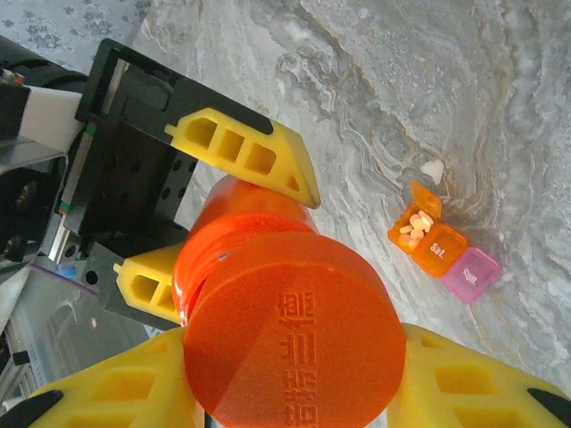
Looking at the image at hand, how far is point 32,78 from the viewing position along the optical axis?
0.526 ft

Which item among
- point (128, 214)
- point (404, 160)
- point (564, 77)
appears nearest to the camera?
point (128, 214)

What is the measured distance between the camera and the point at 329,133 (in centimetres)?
38.2

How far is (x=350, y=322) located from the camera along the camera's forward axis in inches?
3.09

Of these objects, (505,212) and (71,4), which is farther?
(71,4)

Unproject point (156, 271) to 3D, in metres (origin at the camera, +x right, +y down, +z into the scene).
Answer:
(-0.053, 0.023, 0.148)

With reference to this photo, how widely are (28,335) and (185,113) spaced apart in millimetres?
890

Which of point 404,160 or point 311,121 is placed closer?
point 404,160

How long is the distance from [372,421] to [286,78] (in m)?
0.404

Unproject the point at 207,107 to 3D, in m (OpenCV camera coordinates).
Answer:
(-0.029, -0.039, 0.133)

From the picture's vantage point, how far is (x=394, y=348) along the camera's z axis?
0.078m

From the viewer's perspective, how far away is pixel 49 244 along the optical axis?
6.19 inches

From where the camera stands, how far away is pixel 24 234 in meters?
0.111

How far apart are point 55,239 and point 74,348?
0.635 m

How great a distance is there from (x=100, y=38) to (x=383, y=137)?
565 mm

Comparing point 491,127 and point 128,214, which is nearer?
point 128,214

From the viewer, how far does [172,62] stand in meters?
0.544

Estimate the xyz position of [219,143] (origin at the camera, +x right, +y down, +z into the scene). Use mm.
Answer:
(-25, -27, 137)

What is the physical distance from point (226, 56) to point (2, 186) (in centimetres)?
43.4

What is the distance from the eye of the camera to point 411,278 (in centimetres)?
32.5

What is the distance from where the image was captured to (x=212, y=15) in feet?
1.634

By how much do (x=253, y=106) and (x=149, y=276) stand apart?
336 mm

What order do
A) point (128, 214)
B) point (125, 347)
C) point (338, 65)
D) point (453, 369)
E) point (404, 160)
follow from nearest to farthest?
point (453, 369), point (128, 214), point (404, 160), point (338, 65), point (125, 347)
